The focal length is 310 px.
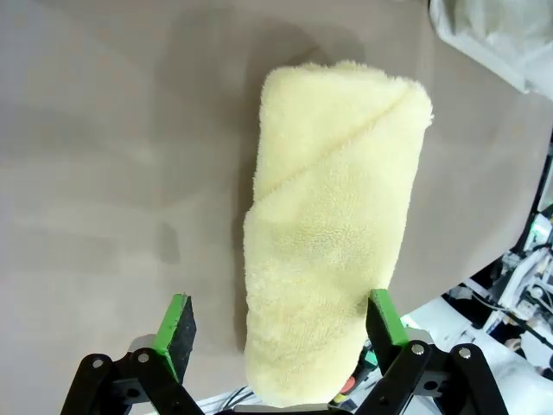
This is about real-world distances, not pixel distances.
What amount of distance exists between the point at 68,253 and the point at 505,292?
1.815 m

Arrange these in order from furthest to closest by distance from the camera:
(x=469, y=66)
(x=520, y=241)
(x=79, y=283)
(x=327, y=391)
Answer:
(x=520, y=241) → (x=469, y=66) → (x=327, y=391) → (x=79, y=283)

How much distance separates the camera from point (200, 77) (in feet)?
0.449

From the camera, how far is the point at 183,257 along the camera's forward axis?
172 mm

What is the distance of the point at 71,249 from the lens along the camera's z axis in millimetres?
136

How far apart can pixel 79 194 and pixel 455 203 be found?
34.7 cm

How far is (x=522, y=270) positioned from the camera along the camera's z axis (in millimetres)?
1345

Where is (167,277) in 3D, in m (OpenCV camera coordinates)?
(-0.063, 0.038, 0.171)

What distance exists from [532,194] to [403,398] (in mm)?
706

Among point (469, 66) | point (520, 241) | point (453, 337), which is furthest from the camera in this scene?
point (520, 241)

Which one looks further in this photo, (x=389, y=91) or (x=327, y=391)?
(x=327, y=391)

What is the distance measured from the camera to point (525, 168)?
43.1 centimetres

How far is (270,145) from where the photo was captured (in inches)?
5.23

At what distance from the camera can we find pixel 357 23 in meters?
0.164

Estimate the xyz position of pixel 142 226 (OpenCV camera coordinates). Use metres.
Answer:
(-0.069, 0.007, 0.152)

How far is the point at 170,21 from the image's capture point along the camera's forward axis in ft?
0.389

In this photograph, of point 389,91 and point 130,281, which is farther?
point 130,281

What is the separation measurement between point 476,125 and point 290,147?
0.265 meters

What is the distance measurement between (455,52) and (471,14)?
5.4cm

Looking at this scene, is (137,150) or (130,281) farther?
(130,281)

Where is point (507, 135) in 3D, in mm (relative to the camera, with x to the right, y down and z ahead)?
(313, -104, 334)

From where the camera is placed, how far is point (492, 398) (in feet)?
0.210

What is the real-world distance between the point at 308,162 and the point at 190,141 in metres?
0.062
